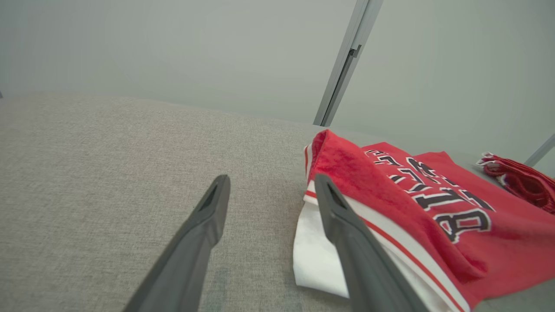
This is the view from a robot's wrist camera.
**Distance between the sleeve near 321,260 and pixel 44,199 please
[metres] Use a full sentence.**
Between the sleeve near 321,260 and pixel 44,199, the distance is 0.213 m.

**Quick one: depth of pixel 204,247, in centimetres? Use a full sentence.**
Measured from the camera, pixel 204,247 is 7.3 cm away.

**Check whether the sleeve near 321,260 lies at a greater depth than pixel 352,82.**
no

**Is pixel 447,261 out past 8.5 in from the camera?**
no

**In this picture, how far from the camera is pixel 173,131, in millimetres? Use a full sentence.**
In this image, the depth of pixel 173,131 is roughly 274 mm.

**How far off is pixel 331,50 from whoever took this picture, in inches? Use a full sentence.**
In this image, the depth of pixel 331,50 is roughly 23.5 in.

